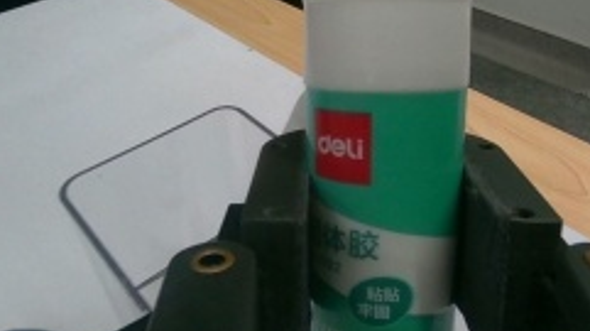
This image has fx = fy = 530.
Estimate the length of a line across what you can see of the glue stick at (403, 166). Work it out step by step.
Actual size: about 2.5 cm
Edge pixels: (309, 166), (461, 166)
Apparent size = 461 - 309 = 152 px
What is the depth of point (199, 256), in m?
0.07
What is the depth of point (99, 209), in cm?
15.7
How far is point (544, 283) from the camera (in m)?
0.07
